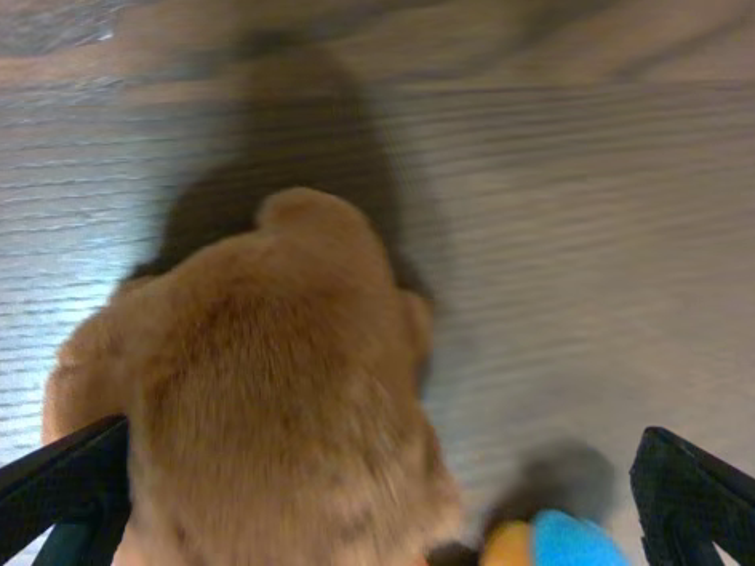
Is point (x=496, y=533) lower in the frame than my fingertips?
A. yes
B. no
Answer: A.
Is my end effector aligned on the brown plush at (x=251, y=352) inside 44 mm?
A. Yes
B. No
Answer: A.
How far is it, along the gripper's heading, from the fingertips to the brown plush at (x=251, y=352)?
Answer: 0.5 in
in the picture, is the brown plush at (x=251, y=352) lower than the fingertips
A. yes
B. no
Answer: B.
